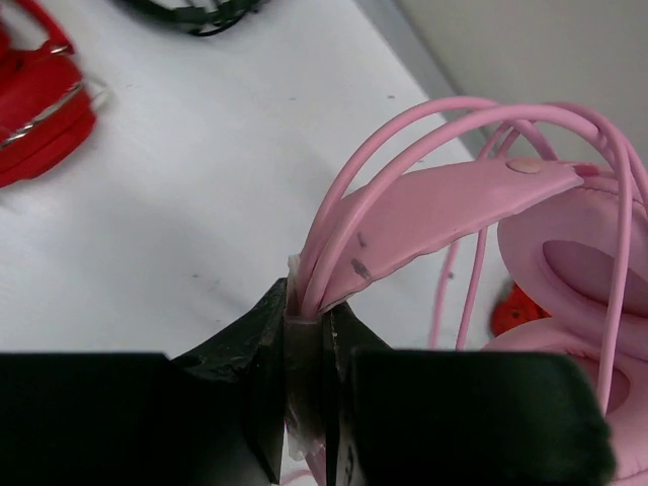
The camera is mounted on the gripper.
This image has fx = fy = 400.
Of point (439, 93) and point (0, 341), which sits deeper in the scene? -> point (439, 93)
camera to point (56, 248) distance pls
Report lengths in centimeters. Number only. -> 30.6
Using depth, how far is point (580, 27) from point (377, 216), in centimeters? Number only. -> 37.7
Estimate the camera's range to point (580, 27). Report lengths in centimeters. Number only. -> 36.2
